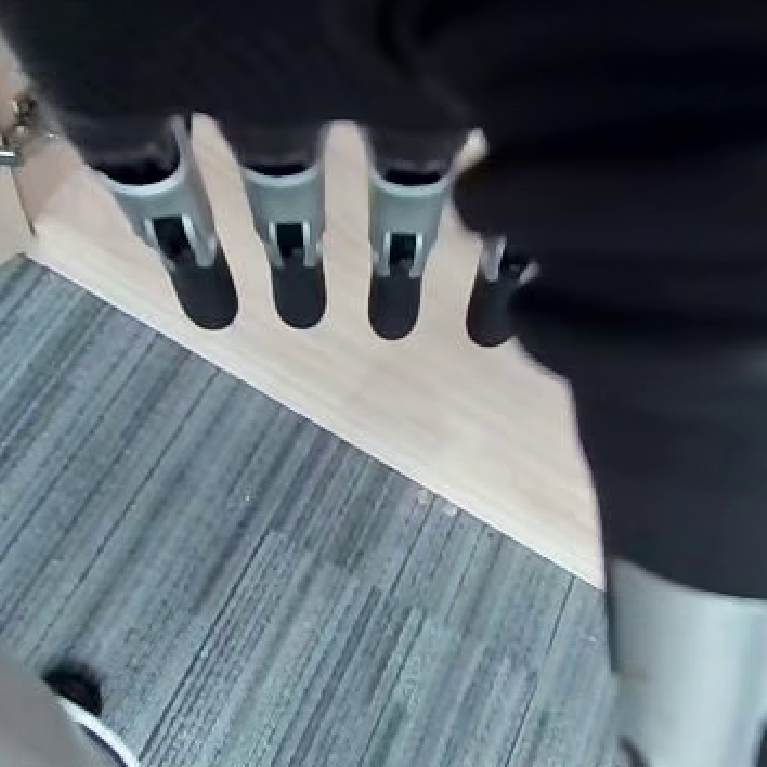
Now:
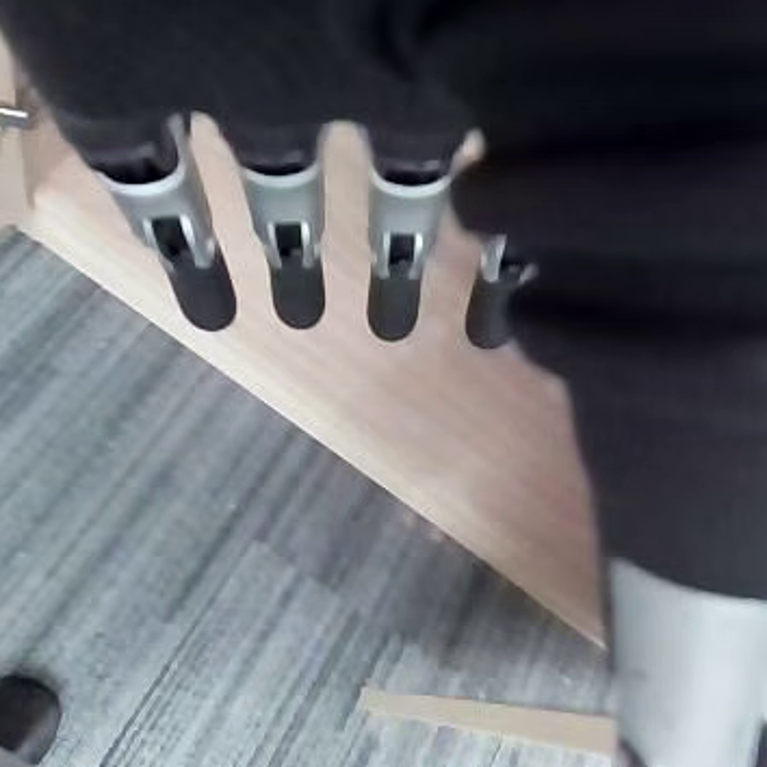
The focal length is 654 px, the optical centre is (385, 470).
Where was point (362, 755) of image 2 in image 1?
[391, 724]
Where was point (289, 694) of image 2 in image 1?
[315, 672]
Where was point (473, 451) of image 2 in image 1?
[477, 426]
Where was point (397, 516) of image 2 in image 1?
[410, 496]
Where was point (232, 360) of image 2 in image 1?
[238, 361]
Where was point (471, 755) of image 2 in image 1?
[499, 718]
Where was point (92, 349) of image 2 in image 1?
[103, 364]
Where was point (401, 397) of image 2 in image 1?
[401, 380]
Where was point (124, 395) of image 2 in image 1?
[137, 404]
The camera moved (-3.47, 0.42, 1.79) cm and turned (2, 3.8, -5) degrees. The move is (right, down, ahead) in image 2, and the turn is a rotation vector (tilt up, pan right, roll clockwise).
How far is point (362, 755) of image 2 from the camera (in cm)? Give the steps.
Match in image 1: (391, 724)
Lens distortion: small
With the camera's turn undone = (391, 724) rotated by (-2, -3.8, 5) degrees = (324, 749)
Disparity in x = 324 - 362 = -38 px
Pixels from centre = 324 - 385 = -61 px
Depth = (focal length * move right - pixels from centre * move ahead) / disparity = (654 * (-3.47) - (-61) * 1.79) / (-38) = (-2269.38 - (-109.19)) / (-38) = -2160.19 / (-38) = 56.8 cm
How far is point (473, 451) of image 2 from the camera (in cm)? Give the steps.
Match in image 1: (477, 426)
Lens distortion: small
With the camera's turn undone = (477, 426) rotated by (-2, -3.8, 5) degrees = (436, 455)
Disparity in x = 436 - 473 = -37 px
Pixels from centre = 436 - 385 = 51 px
Depth = (focal length * move right - pixels from centre * move ahead) / disparity = (654 * (-3.47) - 51 * 1.79) / (-37) = (-2269.38 - 91.29) / (-37) = -2360.67 / (-37) = 63.8 cm
